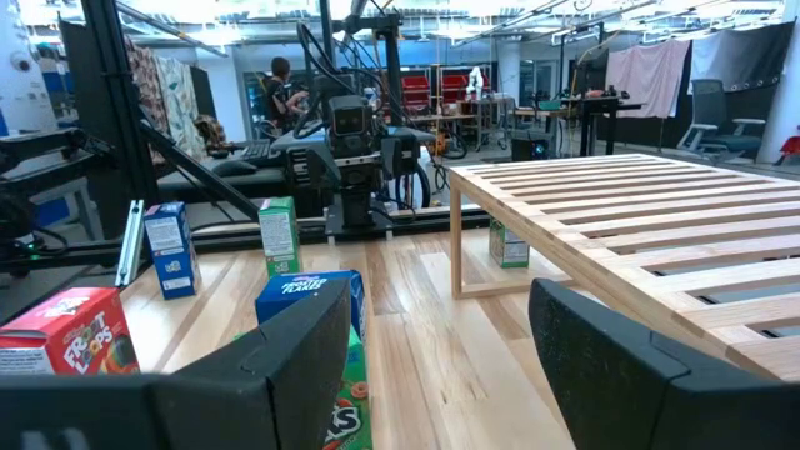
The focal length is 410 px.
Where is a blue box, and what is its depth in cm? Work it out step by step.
Pixel: (168, 230)
Edges: (161, 204), (183, 295)
Size in the image = √((183 − 161)² + (295 − 204)²) = 94 px
Physical size ≈ 13.0 cm
Distance = focal length × physical size ÷ size in the image = 410 × 13.0 ÷ 94 = 56.7 cm
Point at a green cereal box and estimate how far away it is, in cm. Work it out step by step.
Pixel: (276, 214)
Edges: (263, 238), (296, 233)
Size in the image = √((296 − 263)² + (238 − 233)²) = 33 px
Physical size ≈ 4.5 cm
Distance = focal length × physical size ÷ size in the image = 410 × 4.5 ÷ 33 = 55.9 cm
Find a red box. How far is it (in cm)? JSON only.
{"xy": [68, 339], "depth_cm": 26.7}
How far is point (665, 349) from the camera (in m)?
0.07
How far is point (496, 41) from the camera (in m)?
4.49
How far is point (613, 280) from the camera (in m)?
0.19
